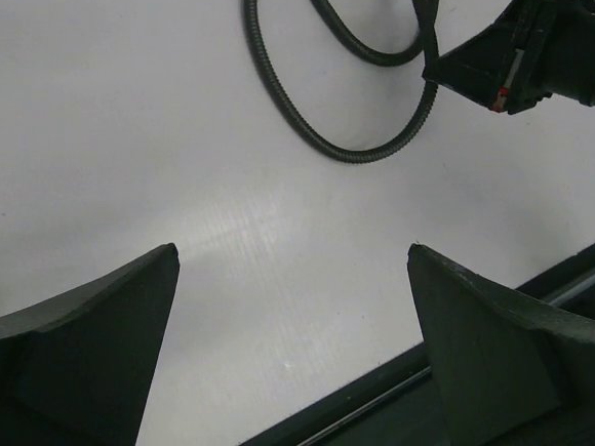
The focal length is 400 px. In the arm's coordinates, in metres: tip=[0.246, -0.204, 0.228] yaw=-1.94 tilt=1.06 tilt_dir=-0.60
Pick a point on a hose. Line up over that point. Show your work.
Hose: pixel (425, 5)
Where the gripper would land: (203, 255)
Gap right in the image ≈ 0.209 m
Gap up in the image ≈ 0.253 m
Image right, in the arm's axes = (cos(yaw), sin(yaw)) = (cos(-1.94), sin(-1.94)) = (-0.361, -0.933)
Image up, in the arm's axes = (-sin(yaw), cos(yaw)) = (0.933, -0.361)
Move = gap right × image right + gap up × image up = 0.209 × (-0.361, -0.933) + 0.253 × (0.933, -0.361) = (0.161, -0.286) m
Goal = tip + move = (0.246, -0.204) + (0.161, -0.286) = (0.407, -0.490) m
Length of the move = √(0.161² + (-0.286)²) = 0.328 m
Lined up already (within 0.02 m)? 0.328 ≥ 0.02, so no
